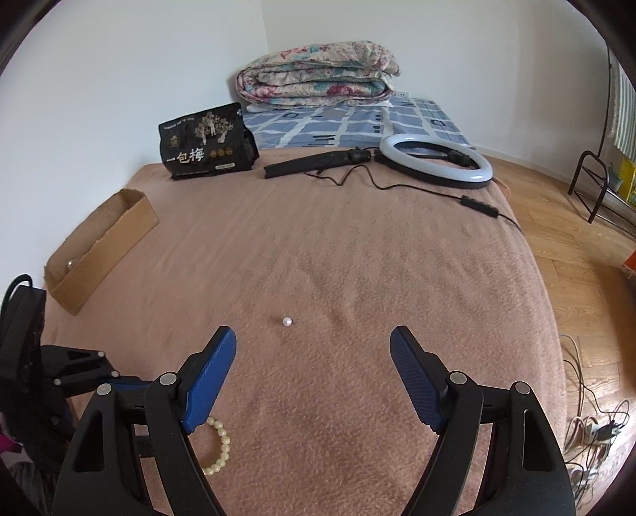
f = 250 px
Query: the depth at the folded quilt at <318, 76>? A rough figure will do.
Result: 83 centimetres
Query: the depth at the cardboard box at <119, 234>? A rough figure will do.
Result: 31 centimetres
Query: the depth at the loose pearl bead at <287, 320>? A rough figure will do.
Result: 22 centimetres
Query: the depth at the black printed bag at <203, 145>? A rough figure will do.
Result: 45 centimetres
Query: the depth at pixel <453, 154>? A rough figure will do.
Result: 43 centimetres
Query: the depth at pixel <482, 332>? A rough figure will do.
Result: 19 centimetres
